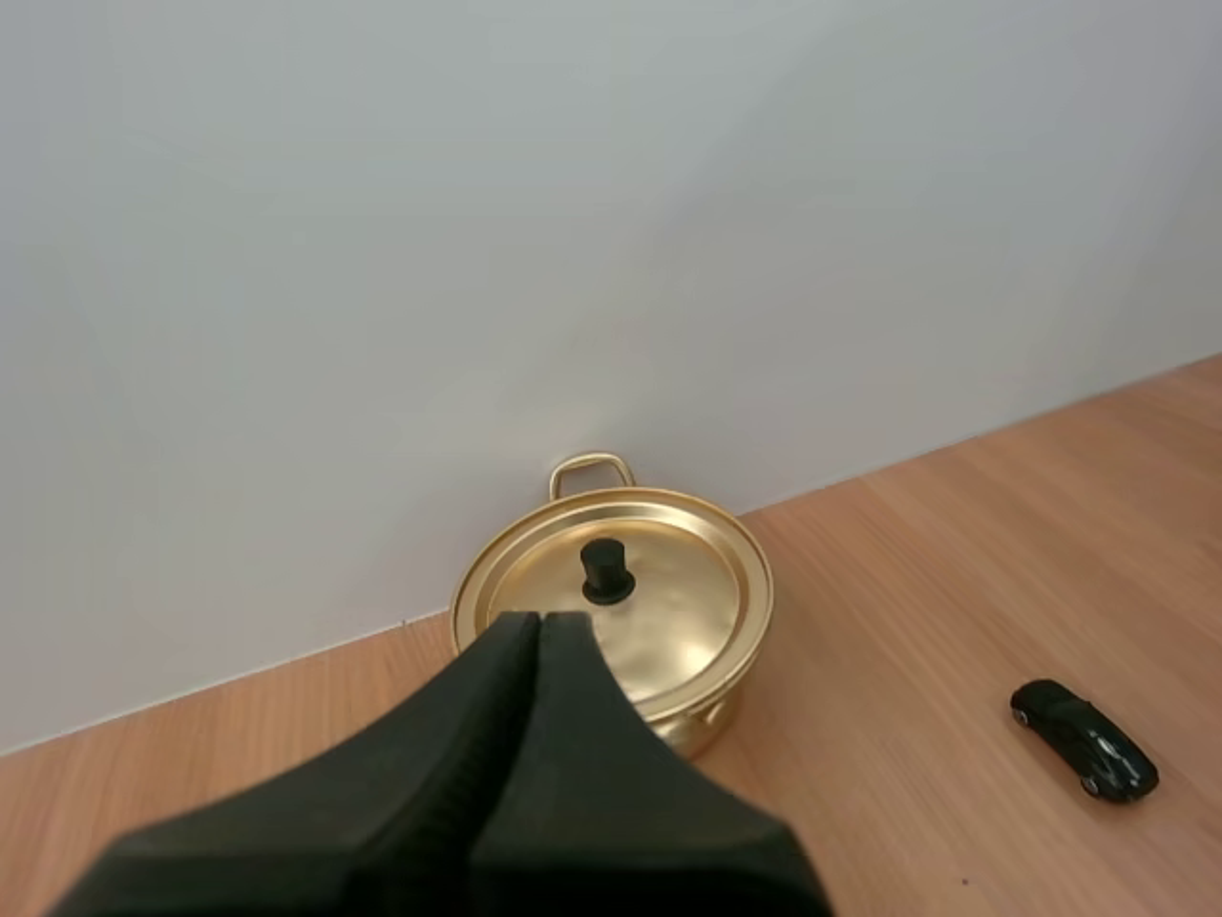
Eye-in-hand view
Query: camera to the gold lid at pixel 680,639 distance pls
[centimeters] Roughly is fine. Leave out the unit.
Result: 36
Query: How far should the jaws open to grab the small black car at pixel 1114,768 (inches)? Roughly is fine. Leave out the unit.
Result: 1
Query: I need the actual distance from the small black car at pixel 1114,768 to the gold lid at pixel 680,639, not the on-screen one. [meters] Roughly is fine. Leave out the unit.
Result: 0.20
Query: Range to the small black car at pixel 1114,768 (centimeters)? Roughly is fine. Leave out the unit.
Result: 33
